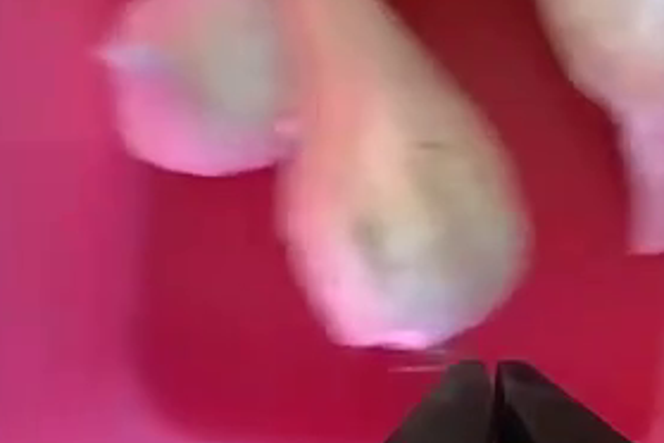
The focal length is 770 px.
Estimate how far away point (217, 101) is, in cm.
12.4
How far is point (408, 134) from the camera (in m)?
0.119
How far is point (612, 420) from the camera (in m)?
0.153
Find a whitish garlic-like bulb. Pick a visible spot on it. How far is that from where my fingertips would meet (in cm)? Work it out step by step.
Where the fingertips would meet: pixel (497, 401), depth ≈ 11.0 cm
Whitish garlic-like bulb: pixel (196, 46), depth ≈ 12.1 cm
Ahead = object depth - fingertip depth = 12.1 - 11.0 = 1.1 cm
Right of the fingertips ≈ -4.6 cm
Down from the fingertips ≈ -5.4 cm
Total distance = √(ahead² + right² + down²) = √(1.1² + (-4.6)² + (-5.4)²) = 7.2 cm
